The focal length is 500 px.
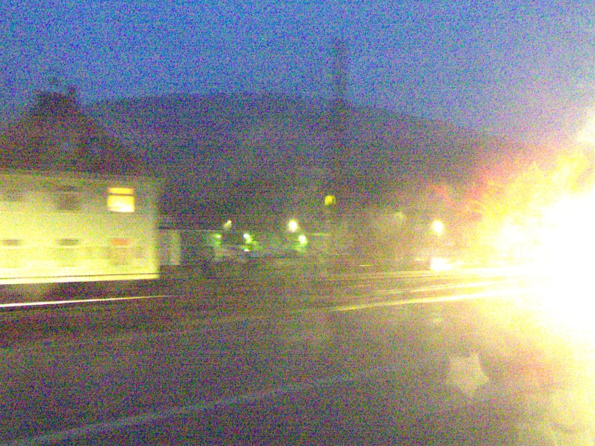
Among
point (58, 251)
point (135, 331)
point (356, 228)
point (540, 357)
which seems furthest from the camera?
point (356, 228)

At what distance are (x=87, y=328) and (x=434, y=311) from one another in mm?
7065

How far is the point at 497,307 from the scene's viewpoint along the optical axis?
11369mm

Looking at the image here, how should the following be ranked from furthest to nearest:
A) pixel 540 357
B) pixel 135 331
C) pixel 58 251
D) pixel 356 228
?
pixel 356 228
pixel 58 251
pixel 135 331
pixel 540 357

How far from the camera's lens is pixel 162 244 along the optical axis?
38923mm

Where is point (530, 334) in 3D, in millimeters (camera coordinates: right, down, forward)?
(3741, 1733, 8279)

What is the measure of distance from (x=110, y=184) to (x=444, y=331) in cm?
3140

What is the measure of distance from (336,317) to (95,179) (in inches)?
1141

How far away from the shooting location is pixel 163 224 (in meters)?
38.6

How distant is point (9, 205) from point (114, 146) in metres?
8.35

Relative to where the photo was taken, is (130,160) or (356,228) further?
(356,228)

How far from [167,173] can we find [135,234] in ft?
16.1

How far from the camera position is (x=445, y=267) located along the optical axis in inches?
632

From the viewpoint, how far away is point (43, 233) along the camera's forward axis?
3251 cm

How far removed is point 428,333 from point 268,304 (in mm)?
3925

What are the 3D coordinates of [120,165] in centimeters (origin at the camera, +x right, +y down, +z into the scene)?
(-1255, -391, 3516)

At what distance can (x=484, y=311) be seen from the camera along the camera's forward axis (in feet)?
35.9

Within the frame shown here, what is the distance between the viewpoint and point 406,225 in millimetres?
73490

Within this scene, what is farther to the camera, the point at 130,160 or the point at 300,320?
the point at 130,160

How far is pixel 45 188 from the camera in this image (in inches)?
1281

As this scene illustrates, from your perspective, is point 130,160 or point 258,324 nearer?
point 258,324

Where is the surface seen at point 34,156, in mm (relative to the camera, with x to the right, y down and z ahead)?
(-17358, -4196, 32318)

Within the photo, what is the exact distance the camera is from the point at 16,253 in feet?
104
